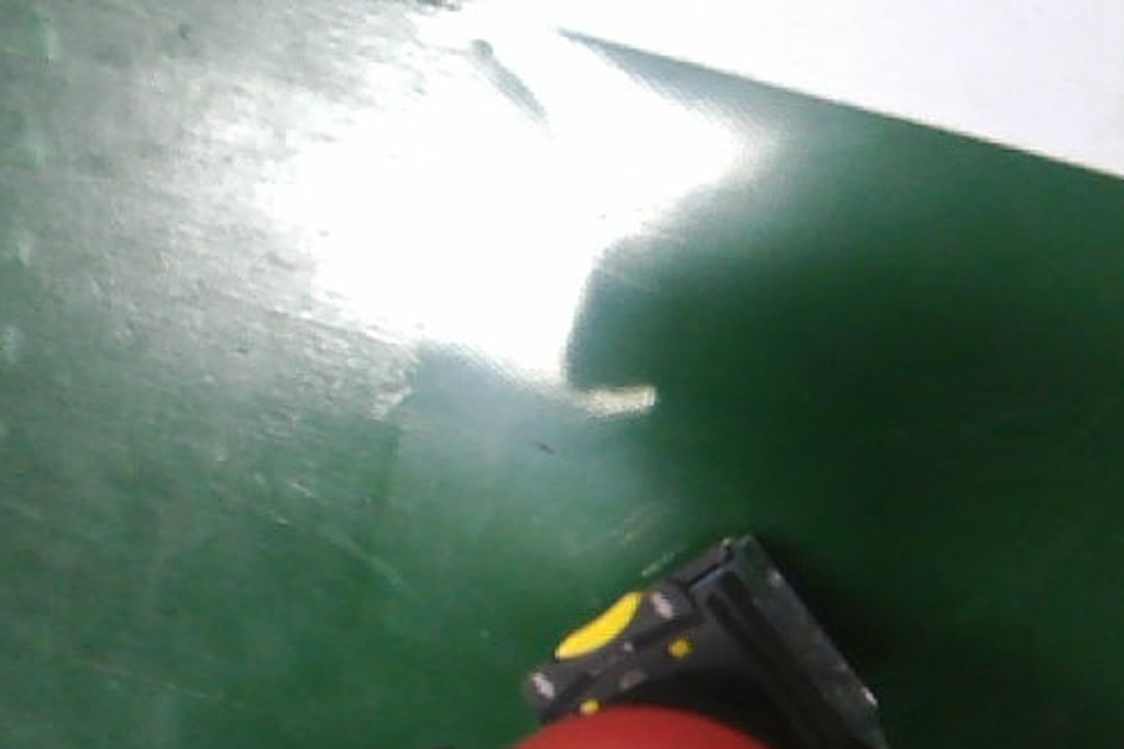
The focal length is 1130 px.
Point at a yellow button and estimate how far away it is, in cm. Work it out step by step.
Pixel: (613, 621)
Edge pixels: (562, 658), (640, 601)
Apparent span = sqrt((640 - 562)**2 + (658 - 601)**2) = 97 px
Real span ~ 1.2 cm
Distance from the camera = focal length * real span / apparent span = 1130 * 1.2 / 97 = 14.0 cm
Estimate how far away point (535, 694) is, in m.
0.136
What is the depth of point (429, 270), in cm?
16.5
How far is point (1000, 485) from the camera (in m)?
0.165
